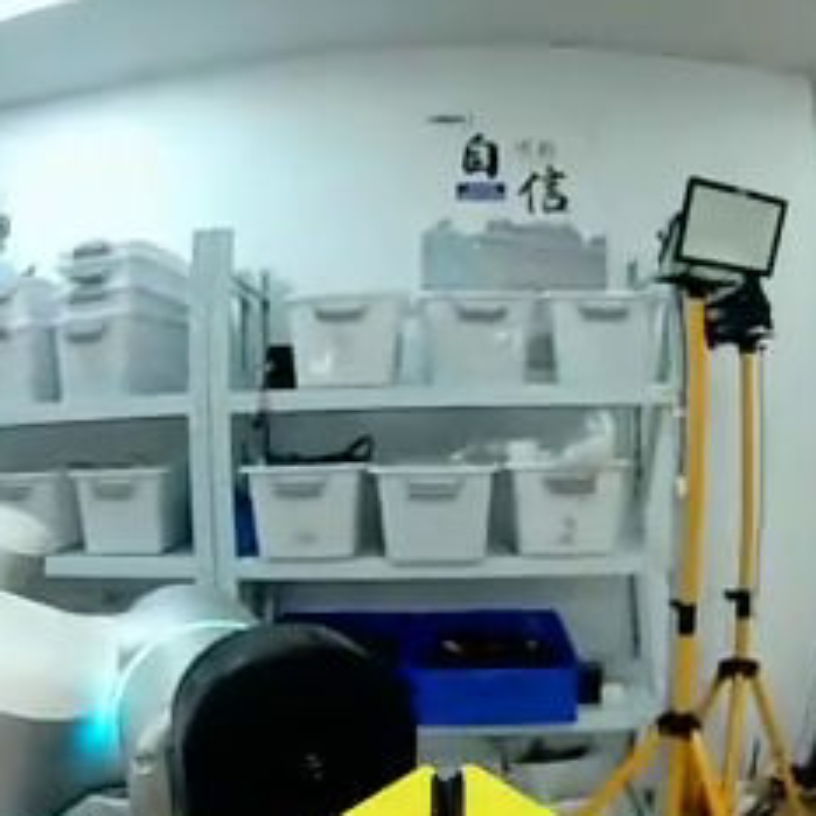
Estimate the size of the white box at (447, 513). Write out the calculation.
Physical span ≈ 24.6 cm
Opposite edges: (383, 513), (488, 513)
Span in the image = 488 - 383 = 105 px
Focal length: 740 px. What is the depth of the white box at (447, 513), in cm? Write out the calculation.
Depth = focal length * physical span / span in the image = 740 * 24.6 / 105 = 173.4 cm
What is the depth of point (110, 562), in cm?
182.3
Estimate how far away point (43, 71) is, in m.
2.03
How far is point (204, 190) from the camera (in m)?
2.23
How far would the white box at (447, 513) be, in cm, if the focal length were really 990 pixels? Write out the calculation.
Depth = focal length * physical span / span in the image = 990 * 24.6 / 105 = 231.9 cm
